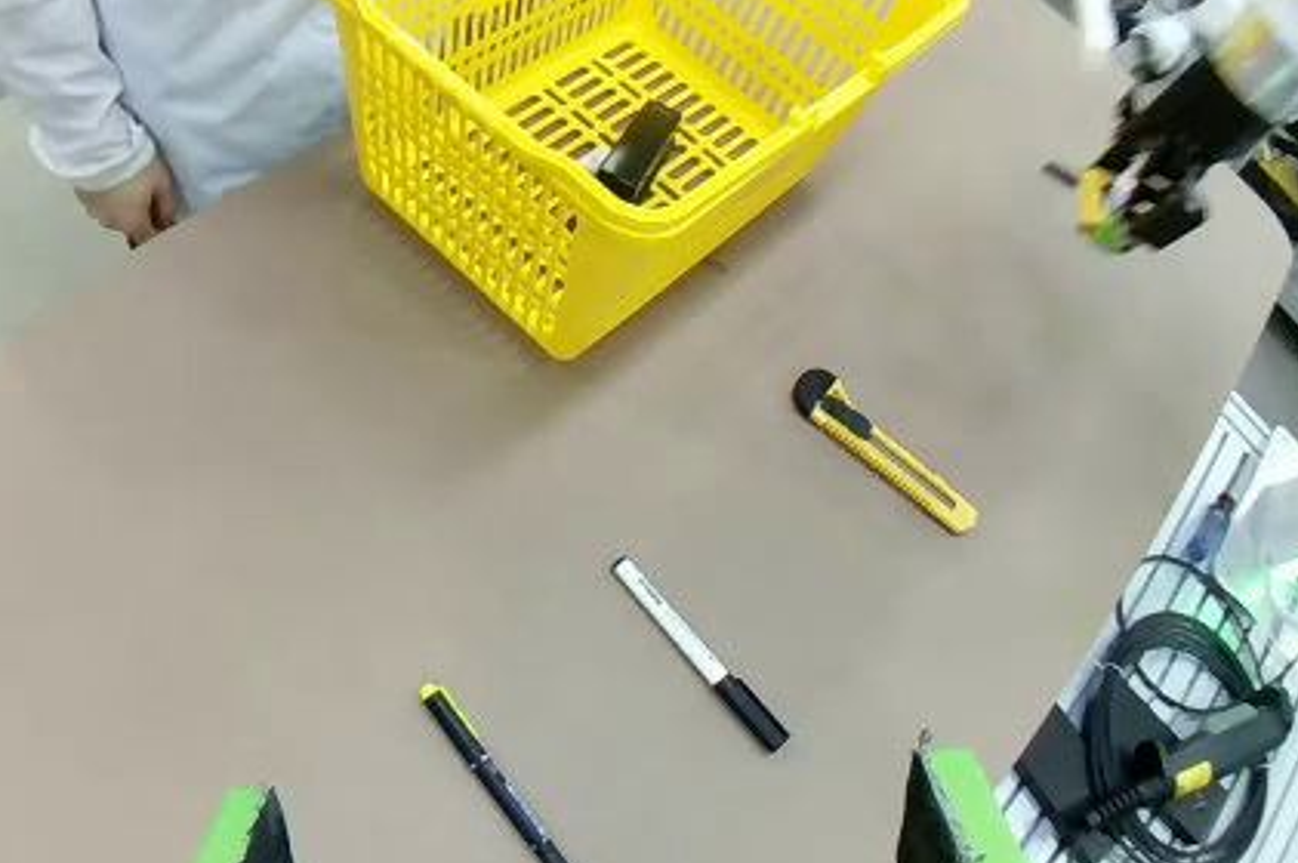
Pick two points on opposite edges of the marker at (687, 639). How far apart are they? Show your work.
Real size: about 13.7 cm
Opposite edges: (617, 559), (780, 745)
Size in pixels = sqrt((780 - 617)^2 + (745 - 559)^2) = 247 px
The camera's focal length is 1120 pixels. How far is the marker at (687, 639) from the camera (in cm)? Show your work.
Distance = focal length * real size / size in pixels = 1120 * 13.7 / 247 = 62.1 cm
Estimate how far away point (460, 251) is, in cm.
64.7
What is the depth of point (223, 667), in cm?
55.7
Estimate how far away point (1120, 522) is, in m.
0.70
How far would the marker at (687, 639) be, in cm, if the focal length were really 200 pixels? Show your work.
Distance = focal length * real size / size in pixels = 200 * 13.7 / 247 = 11.1 cm
